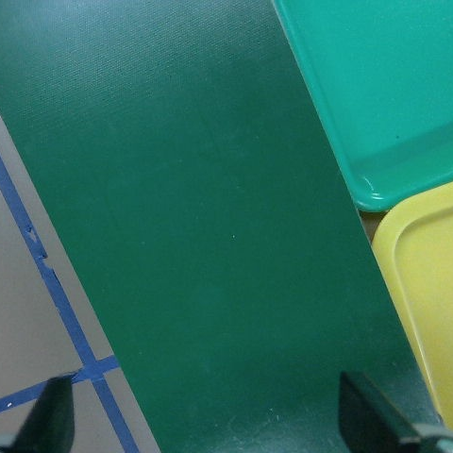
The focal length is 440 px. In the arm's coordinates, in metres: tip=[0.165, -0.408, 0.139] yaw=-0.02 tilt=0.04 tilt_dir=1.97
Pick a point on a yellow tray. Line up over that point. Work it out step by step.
Yellow tray: at (421, 245)
Spot straight below the gripper: (195, 323)
Gap right in the image ≈ 0.154 m
Gap up in the image ≈ 0.031 m
Image right, in the arm's axes = (cos(yaw), sin(yaw)) = (cos(-0.02), sin(-0.02)) = (1.000, -0.020)
Image up, in the arm's axes = (-sin(yaw), cos(yaw)) = (0.020, 1.000)
Move = gap right * image right + gap up * image up = 0.154 * (1.000, -0.020) + 0.031 * (0.020, 1.000) = (0.155, 0.028) m
Target = tip + move = (0.165, -0.408) + (0.155, 0.028) = (0.320, -0.380) m
Length of the move = sqrt(0.155^2 + 0.028^2) = 0.158 m
Lined up to begin with (within 0.02 m)? 0.158 >= 0.02, so no
